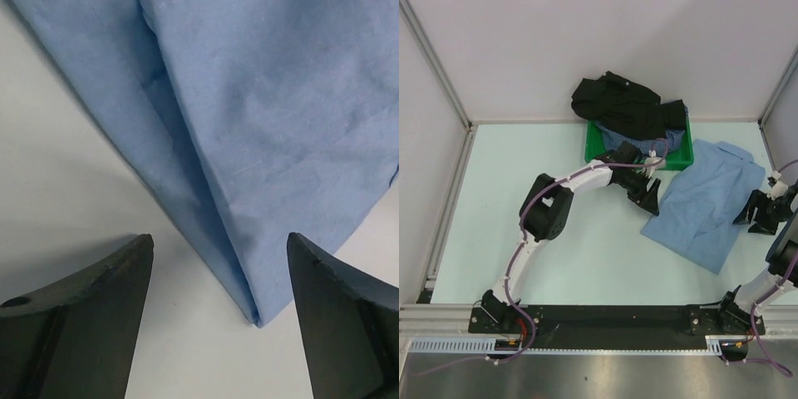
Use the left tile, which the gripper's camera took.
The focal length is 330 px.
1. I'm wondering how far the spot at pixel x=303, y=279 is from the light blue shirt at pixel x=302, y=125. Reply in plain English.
Straight-line distance, the light blue shirt at pixel x=302, y=125 to the spot at pixel x=303, y=279: 3.8 inches.
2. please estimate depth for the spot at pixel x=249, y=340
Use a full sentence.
The spot at pixel x=249, y=340 lies at roughly 7.8 inches from the camera.
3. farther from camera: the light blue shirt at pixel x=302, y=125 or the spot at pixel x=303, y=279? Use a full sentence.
Of the light blue shirt at pixel x=302, y=125 and the spot at pixel x=303, y=279, the camera is farther from the light blue shirt at pixel x=302, y=125.
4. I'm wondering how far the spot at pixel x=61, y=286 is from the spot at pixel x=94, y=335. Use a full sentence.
The vector from the spot at pixel x=94, y=335 to the spot at pixel x=61, y=286 has a length of 0.6 inches.
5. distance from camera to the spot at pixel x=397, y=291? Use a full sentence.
Seen from the camera, the spot at pixel x=397, y=291 lies at a depth of 3.0 inches.
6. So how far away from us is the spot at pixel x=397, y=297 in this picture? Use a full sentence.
The z-distance from the camera to the spot at pixel x=397, y=297 is 2.9 inches.
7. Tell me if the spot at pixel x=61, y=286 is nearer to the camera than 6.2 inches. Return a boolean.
True
